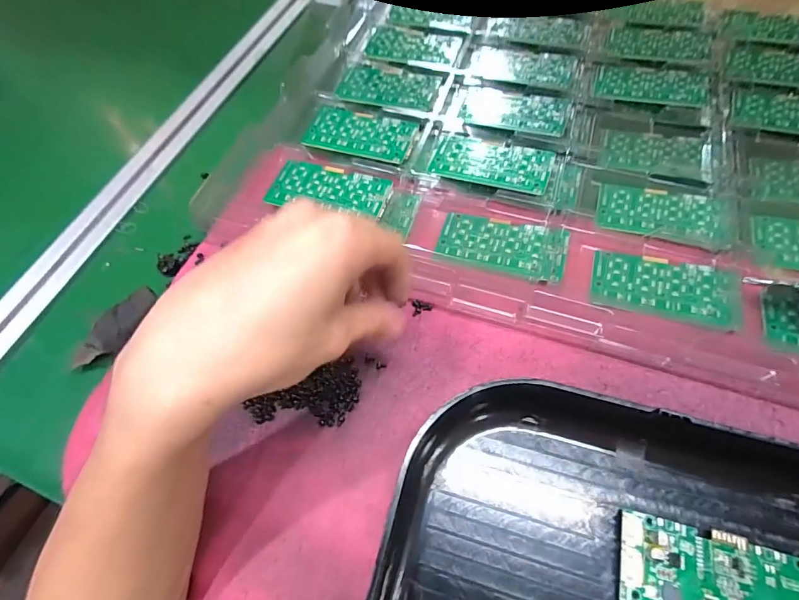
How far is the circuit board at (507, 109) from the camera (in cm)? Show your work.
Endpoints: (461, 103), (567, 119)
Physical span: about 9.6 cm
Span in pixels = sqrt((567 - 461)^2 + (119 - 103)^2) = 107 px
Focal length: about 410 px
Distance from the camera = focal length * physical span / span in pixels = 410 * 9.6 / 107 = 36.8 cm
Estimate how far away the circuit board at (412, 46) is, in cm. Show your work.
Endpoints: (367, 41), (457, 54)
Physical span: about 9.2 cm
Span in pixels = sqrt((457 - 367)^2 + (54 - 41)^2) = 91 px
Distance from the camera = focal length * physical span / span in pixels = 410 * 9.2 / 91 = 41.5 cm
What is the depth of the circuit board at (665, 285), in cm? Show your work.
Endpoints: (591, 273), (741, 303)
Physical span: about 10.7 cm
Span in pixels = sqrt((741 - 591)^2 + (303 - 273)^2) = 153 px
Distance from the camera = focal length * physical span / span in pixels = 410 * 10.7 / 153 = 28.7 cm
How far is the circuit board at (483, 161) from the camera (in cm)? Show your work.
Endpoints: (433, 150), (551, 174)
Physical span: about 9.8 cm
Span in pixels = sqrt((551 - 433)^2 + (174 - 150)^2) = 120 px
Distance from the camera = focal length * physical span / span in pixels = 410 * 9.8 / 120 = 33.5 cm
